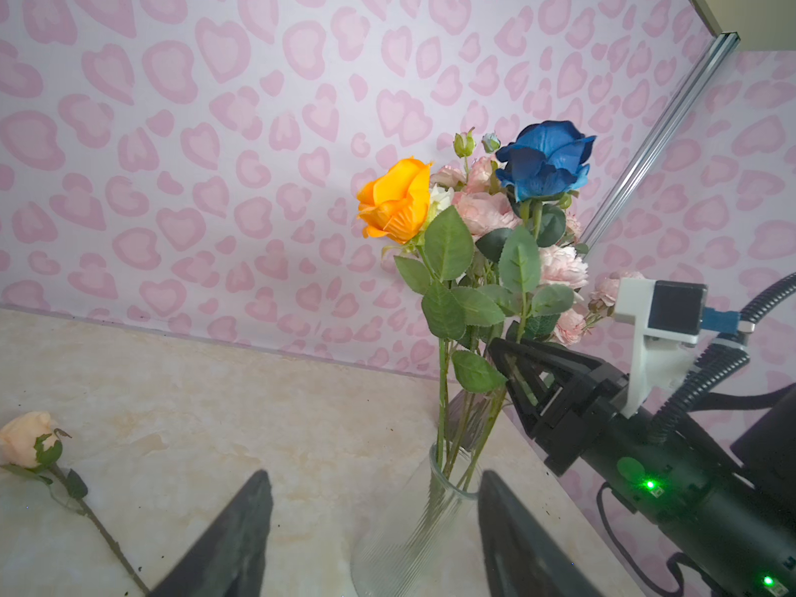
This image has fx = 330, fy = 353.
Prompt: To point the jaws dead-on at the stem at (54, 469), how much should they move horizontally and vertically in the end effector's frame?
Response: You'd move 33.7 centimeters left and 22.6 centimeters down.

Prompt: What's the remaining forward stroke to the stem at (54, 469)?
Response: The stem at (54, 469): 18.6 centimeters.

